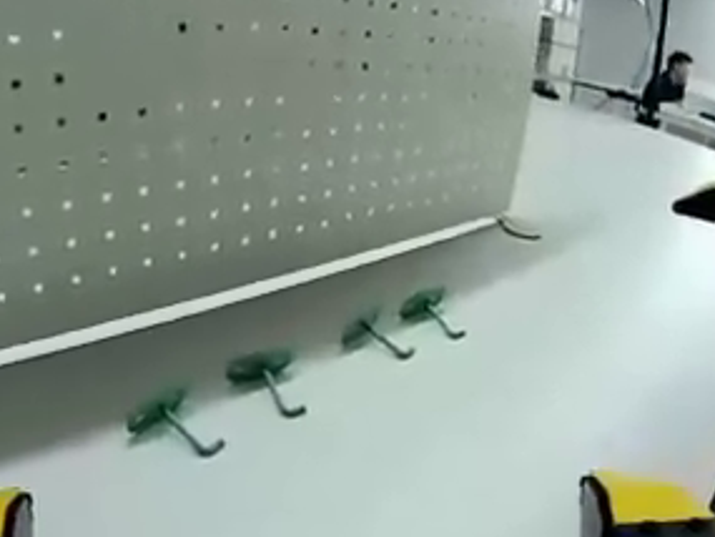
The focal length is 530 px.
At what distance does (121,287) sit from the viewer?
0.335 m

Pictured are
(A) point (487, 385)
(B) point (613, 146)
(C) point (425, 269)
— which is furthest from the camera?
(B) point (613, 146)

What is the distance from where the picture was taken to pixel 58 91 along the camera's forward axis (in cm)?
25.3

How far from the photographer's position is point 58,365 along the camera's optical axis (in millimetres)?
304

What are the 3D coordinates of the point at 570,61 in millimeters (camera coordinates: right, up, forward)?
(1992, 1852, 4327)

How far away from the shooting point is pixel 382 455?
28.3 centimetres

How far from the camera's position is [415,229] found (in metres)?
0.527

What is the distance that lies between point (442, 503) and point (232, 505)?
0.107 metres

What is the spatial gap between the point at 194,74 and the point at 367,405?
0.233 meters

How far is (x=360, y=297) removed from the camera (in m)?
0.436

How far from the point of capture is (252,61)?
330 mm

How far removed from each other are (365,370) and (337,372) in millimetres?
19

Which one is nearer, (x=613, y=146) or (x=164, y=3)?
(x=164, y=3)

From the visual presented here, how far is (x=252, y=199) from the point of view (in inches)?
14.93

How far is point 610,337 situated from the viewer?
0.418 meters

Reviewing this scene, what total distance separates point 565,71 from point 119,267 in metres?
4.836

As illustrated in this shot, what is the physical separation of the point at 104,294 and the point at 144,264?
35 mm

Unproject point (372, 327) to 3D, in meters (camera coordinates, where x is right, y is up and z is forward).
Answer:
(0.011, -0.043, 0.389)

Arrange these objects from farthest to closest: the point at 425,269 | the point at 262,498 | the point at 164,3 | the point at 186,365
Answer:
the point at 425,269, the point at 186,365, the point at 164,3, the point at 262,498

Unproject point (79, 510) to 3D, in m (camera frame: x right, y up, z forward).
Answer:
(-0.132, -0.120, 0.214)

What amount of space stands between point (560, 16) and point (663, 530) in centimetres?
494.4

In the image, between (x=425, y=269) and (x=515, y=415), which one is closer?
(x=515, y=415)

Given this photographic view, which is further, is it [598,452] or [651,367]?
[651,367]
